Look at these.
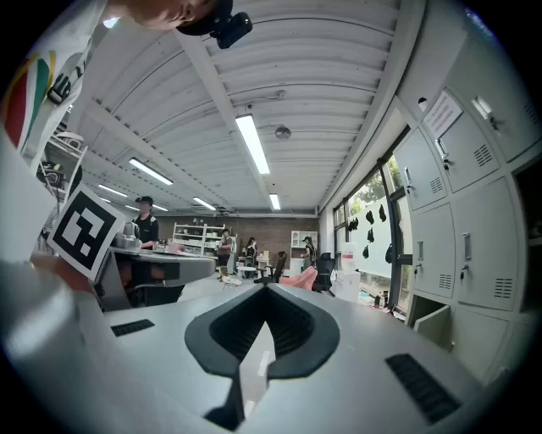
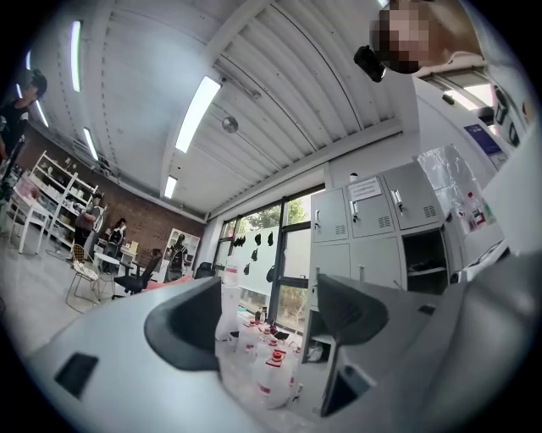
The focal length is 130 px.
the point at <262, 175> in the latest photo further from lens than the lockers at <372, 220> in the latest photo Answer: yes
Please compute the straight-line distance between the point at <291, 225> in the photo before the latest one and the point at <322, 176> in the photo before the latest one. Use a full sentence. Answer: Measured in 3D, the distance from the point at <291, 225> in the photo before the latest one to the point at <322, 176> in the photo before the latest one is 7.9 feet.
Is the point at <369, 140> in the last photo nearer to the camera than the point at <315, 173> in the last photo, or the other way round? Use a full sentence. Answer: Comparing the point at <315, 173> in the last photo with the point at <369, 140> in the last photo, the nearer to the camera is the point at <369, 140> in the last photo.
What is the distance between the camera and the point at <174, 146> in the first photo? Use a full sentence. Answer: From the lens, the point at <174, 146> in the first photo is about 6.3 feet away.
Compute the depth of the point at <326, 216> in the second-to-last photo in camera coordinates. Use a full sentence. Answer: From the lens, the point at <326, 216> in the second-to-last photo is about 13.0 feet away.
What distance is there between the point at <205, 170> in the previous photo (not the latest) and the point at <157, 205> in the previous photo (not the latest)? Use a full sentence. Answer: A string stretched from the point at <205, 170> in the previous photo (not the latest) to the point at <157, 205> in the previous photo (not the latest) would measure 12.3 feet.
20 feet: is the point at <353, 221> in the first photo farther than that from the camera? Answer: no
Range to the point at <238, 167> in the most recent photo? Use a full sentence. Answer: The distance between the camera and the point at <238, 167> in the most recent photo comes out to 7.6 feet.
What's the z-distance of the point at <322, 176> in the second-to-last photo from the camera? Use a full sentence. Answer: The point at <322, 176> in the second-to-last photo sits 9.2 feet from the camera.
